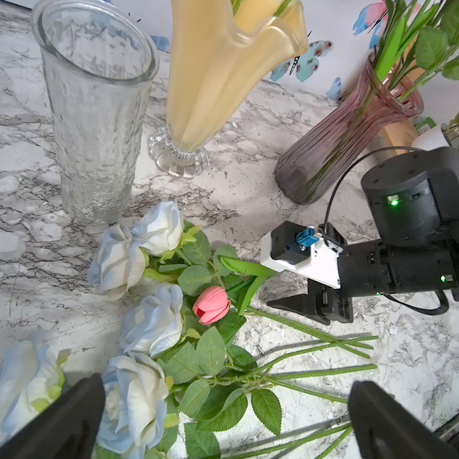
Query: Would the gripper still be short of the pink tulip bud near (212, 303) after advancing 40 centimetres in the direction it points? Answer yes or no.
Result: No.
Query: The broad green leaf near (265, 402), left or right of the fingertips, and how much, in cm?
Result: right: 4.4
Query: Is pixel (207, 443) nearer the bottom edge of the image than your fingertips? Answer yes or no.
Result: Yes.
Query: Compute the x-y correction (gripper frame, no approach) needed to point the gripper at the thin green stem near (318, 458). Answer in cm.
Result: right: 10.9, down: 26.8
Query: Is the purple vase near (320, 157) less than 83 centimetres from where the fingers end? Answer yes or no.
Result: Yes.
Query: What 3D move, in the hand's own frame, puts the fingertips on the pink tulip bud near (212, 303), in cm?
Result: left: 1.4, down: 9.7, forward: 16.5
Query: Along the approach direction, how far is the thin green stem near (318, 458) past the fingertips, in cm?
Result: 11.0
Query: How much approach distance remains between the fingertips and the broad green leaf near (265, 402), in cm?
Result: 12.6
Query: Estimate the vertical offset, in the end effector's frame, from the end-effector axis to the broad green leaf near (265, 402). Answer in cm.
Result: down: 19.4
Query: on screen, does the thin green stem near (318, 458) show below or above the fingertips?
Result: Below.
